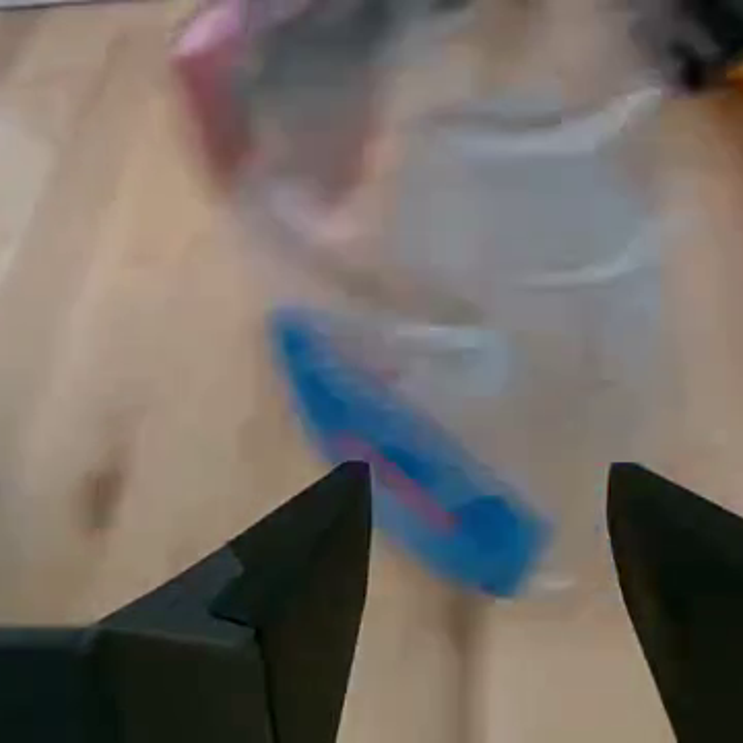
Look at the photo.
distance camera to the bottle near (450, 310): 283 mm
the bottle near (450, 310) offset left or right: Left 4 mm
